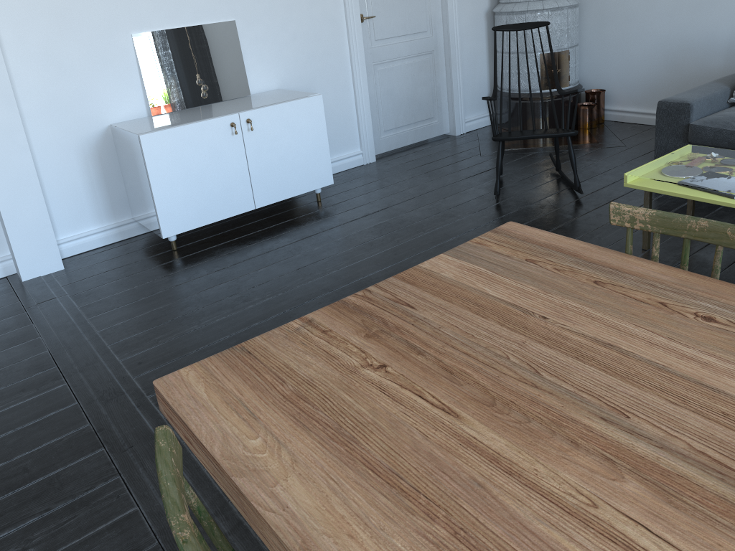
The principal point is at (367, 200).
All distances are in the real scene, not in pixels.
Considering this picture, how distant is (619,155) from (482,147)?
1.08 m

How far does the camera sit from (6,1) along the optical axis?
3.41 metres

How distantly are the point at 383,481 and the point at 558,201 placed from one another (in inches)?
126

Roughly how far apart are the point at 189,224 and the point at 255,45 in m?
1.39

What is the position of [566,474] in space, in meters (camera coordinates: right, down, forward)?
(0.27, 0.38, 0.87)

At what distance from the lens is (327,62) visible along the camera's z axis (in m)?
4.73

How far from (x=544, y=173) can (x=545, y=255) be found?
9.80ft

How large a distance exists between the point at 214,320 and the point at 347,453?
6.76 feet

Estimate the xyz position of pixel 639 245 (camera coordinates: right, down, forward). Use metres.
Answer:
(1.36, 0.23, 3.15)

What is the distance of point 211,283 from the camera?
328cm

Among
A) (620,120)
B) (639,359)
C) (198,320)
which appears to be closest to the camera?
(639,359)

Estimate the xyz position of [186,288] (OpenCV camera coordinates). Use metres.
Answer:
(-0.93, 0.46, 3.25)

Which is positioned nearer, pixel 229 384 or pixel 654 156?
pixel 229 384

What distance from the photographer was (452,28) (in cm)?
539

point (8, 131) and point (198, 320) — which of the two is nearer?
point (198, 320)

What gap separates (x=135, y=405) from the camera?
2.33 meters

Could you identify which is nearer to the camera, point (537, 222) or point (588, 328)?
point (588, 328)

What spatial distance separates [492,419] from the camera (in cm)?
99

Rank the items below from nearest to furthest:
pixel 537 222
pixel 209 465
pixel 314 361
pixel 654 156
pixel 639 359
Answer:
pixel 209 465
pixel 639 359
pixel 314 361
pixel 537 222
pixel 654 156

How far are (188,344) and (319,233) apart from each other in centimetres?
124

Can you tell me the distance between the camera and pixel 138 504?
6.13ft

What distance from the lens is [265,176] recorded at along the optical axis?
3958 millimetres

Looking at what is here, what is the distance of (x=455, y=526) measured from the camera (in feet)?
2.64
